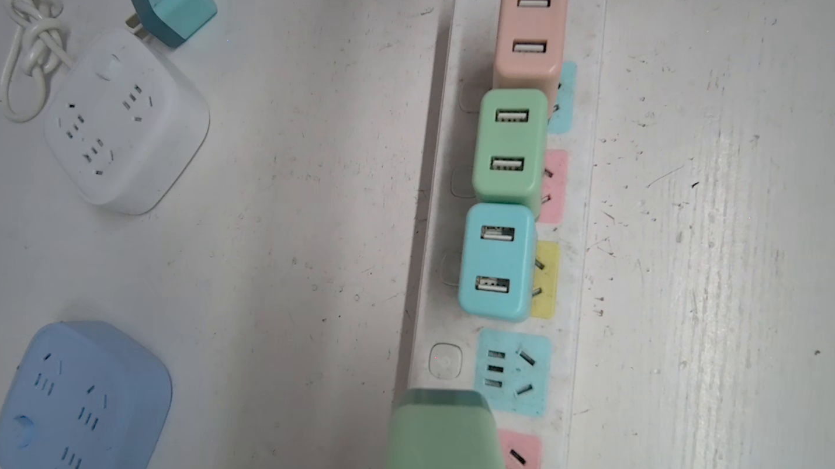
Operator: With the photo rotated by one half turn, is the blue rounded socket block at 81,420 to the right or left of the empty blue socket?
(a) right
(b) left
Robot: (a) right
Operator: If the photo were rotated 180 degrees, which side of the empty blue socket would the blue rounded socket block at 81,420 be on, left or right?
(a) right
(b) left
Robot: (a) right
